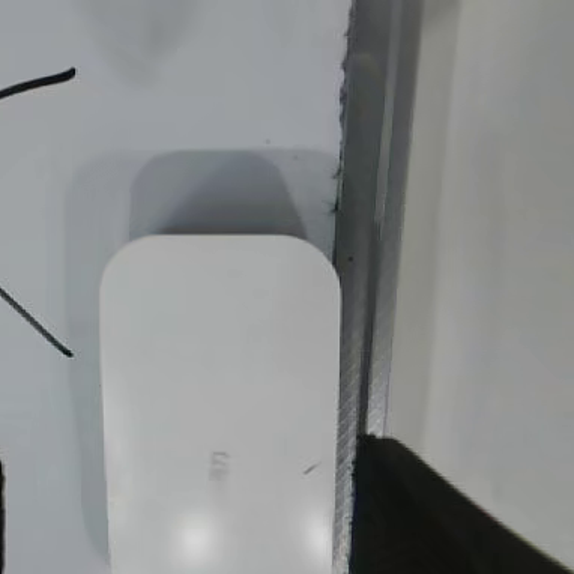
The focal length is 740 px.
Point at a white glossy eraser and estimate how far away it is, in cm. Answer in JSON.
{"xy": [223, 323], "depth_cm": 18.2}
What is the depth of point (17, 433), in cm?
23.1
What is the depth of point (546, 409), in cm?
21.6
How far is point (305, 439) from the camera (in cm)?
18.5
